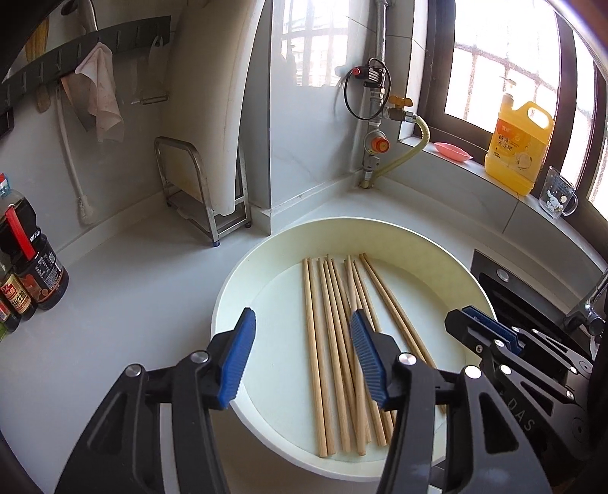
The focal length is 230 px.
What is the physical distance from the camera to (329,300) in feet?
0.861

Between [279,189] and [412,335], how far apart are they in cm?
29.2

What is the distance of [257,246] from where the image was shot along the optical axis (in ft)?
0.800

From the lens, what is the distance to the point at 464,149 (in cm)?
45.0

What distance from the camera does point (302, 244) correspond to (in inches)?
11.55

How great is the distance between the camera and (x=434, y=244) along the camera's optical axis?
26.5cm

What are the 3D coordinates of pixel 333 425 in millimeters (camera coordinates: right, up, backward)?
(27, -149, -163)

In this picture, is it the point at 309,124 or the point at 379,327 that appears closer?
the point at 379,327

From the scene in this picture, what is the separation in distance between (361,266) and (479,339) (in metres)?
0.210

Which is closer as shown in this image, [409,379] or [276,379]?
[409,379]

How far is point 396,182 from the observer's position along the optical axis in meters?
0.510

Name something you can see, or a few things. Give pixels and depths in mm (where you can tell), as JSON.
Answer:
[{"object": "sauce bottle", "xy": [32, 262]}, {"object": "counter", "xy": [133, 304], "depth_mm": 265}, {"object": "white basin", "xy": [243, 274], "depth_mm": 232}]

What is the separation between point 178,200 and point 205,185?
0.197 metres

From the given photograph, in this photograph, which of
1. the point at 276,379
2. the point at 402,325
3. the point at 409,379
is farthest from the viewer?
the point at 402,325

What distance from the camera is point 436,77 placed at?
1.329 feet

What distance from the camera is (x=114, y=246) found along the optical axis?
1.154 feet

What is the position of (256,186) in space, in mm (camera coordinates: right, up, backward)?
(-75, 111, -360)

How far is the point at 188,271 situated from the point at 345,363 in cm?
25.7
